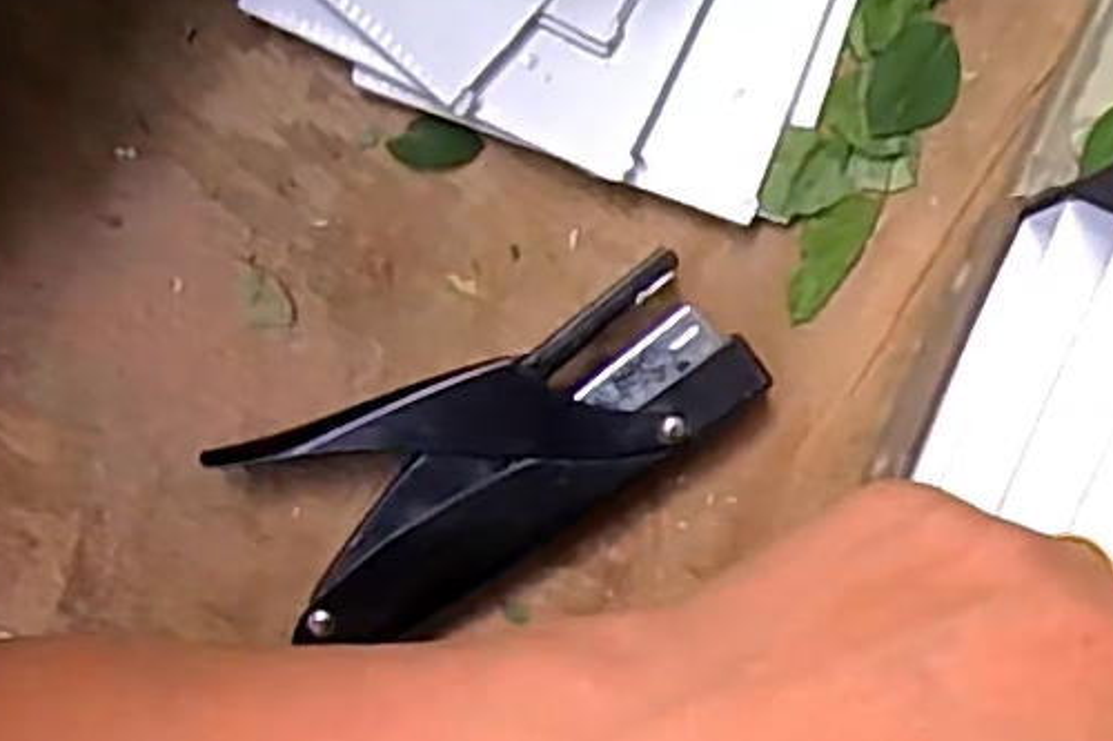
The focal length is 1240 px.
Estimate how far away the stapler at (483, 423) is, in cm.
34.9
